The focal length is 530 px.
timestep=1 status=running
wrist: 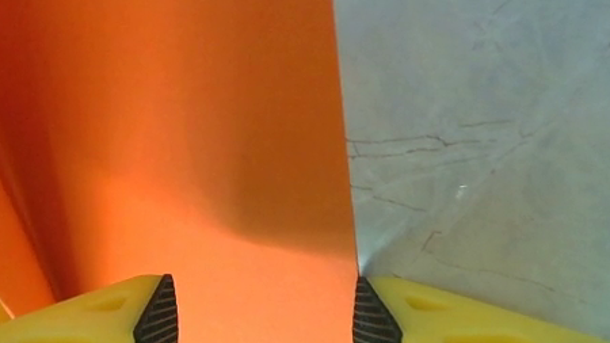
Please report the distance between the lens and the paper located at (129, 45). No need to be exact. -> 9 cm
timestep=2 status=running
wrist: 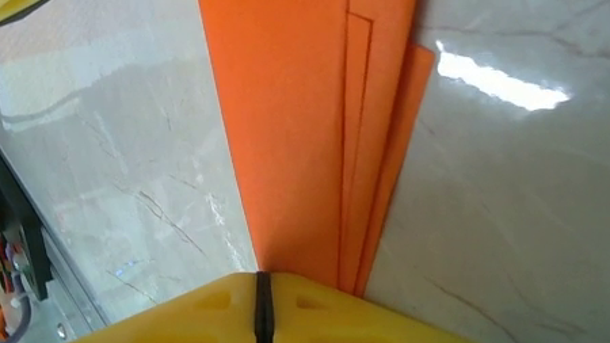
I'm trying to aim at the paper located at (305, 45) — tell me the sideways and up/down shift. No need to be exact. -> right by 0 cm / up by 5 cm
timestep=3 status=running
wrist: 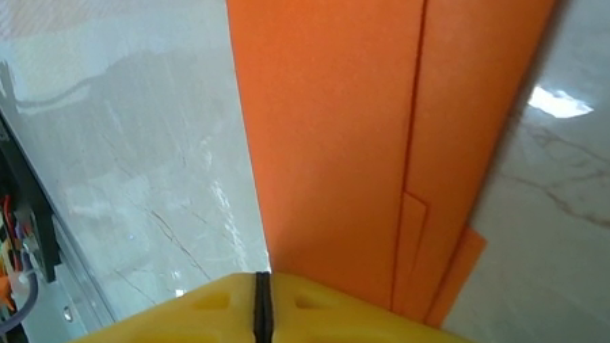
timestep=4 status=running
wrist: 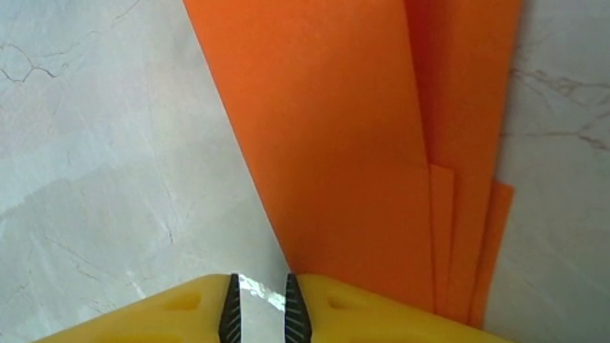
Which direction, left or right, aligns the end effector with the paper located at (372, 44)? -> right
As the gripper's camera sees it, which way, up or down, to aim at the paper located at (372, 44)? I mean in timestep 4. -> up
